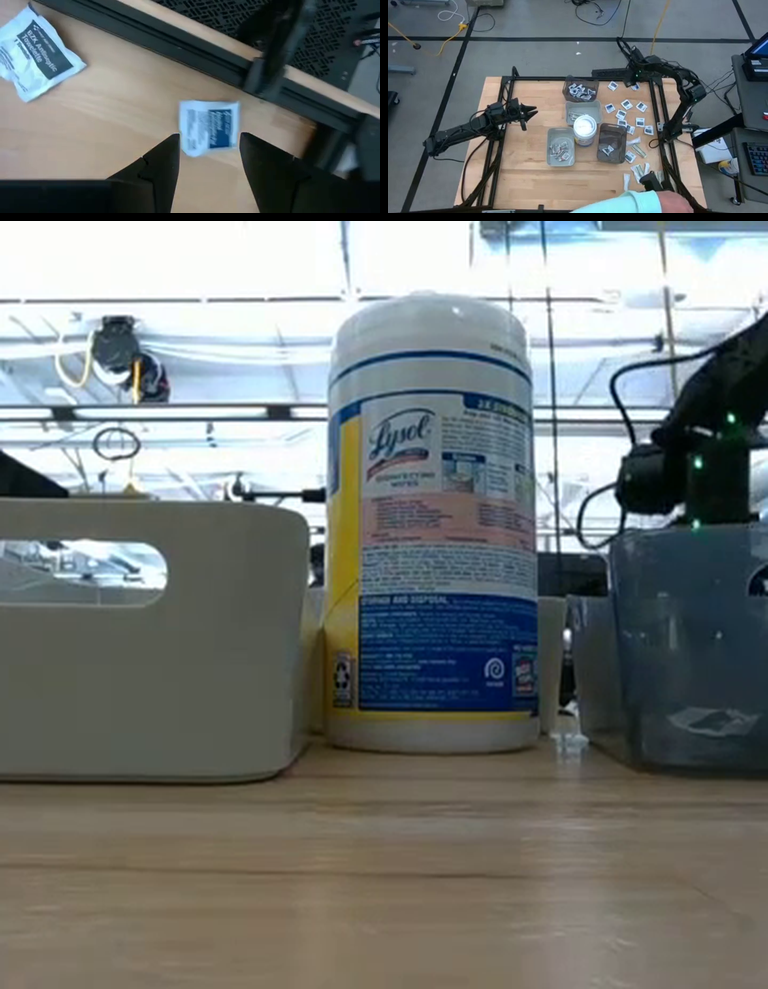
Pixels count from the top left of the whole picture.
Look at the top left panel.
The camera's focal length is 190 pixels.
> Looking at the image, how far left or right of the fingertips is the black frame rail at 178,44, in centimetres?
left: 2 centimetres
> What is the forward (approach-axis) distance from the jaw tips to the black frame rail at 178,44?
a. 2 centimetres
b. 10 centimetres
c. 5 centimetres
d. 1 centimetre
c
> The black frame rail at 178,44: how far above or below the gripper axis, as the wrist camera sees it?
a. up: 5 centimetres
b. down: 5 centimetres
a
